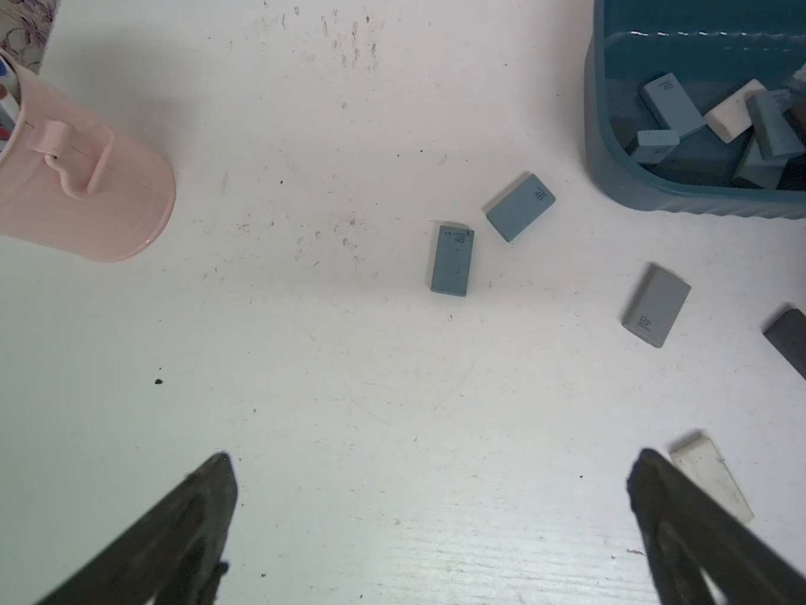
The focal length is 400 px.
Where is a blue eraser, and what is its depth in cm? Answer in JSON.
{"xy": [672, 107], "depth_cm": 28.9}
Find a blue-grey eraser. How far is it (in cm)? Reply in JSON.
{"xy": [530, 198], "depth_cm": 28.5}
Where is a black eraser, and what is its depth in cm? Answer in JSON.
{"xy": [795, 336], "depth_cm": 25.3}
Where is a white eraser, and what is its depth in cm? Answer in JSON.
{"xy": [728, 119], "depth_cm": 28.3}
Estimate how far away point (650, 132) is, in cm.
24.9
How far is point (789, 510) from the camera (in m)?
0.239
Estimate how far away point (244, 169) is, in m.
0.313
